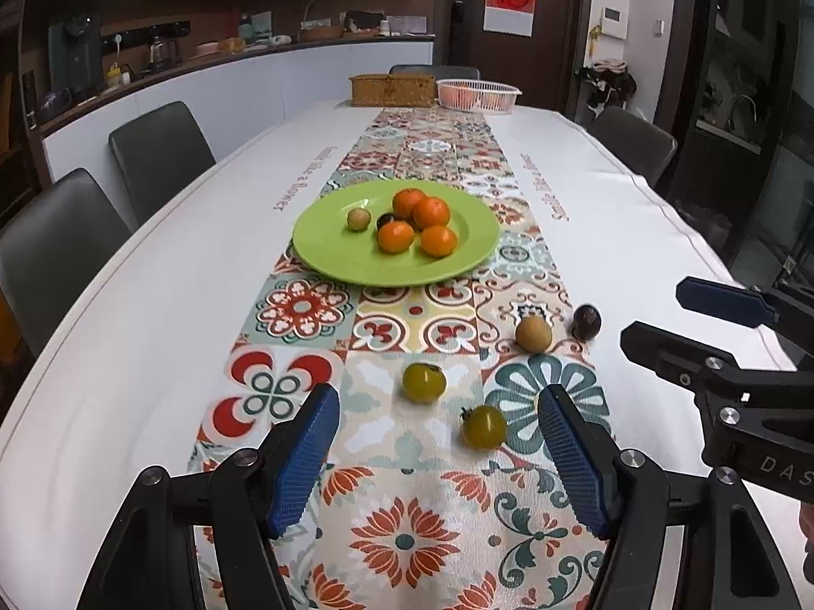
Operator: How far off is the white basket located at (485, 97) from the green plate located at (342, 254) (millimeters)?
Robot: 838 millimeters
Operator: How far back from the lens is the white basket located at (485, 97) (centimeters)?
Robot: 92.2 centimeters
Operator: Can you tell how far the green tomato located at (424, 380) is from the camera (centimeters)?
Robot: 21.7 centimeters
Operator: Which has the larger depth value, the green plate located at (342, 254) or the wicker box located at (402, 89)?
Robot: The wicker box
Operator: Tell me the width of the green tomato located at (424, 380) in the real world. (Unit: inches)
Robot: 1.1 inches
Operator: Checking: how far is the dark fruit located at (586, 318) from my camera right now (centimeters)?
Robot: 27.1 centimeters
